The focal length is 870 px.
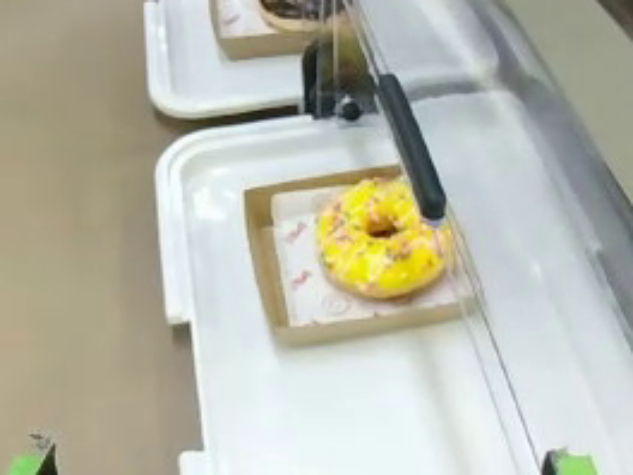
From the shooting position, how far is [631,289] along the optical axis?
1.327 feet

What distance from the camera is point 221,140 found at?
67.2 centimetres

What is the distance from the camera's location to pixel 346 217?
1.973 ft

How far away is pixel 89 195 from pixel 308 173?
174mm

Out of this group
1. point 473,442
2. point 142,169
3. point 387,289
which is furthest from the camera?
point 142,169

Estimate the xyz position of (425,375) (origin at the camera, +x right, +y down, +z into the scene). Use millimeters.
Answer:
(70, 87, 546)

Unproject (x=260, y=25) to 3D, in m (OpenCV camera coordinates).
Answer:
(-0.051, -0.197, 0.793)

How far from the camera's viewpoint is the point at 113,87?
0.765 meters

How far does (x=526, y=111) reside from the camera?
0.476 meters

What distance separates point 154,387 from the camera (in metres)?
0.555

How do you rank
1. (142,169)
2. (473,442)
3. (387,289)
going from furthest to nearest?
(142,169), (387,289), (473,442)

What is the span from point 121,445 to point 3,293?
0.163m

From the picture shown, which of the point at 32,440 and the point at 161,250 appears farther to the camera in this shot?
the point at 161,250

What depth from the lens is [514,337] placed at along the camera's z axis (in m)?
0.350

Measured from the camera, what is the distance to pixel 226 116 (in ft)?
2.326

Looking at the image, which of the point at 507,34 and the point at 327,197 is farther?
the point at 327,197

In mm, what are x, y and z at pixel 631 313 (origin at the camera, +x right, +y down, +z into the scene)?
(148, 35, 391)

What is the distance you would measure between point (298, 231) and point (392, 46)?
18.3 centimetres

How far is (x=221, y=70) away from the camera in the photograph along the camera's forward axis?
0.753 metres

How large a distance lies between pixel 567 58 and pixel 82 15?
1.613m

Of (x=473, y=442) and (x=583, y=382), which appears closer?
(x=583, y=382)

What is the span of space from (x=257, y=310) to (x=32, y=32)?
43.6cm

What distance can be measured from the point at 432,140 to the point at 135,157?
0.345 m
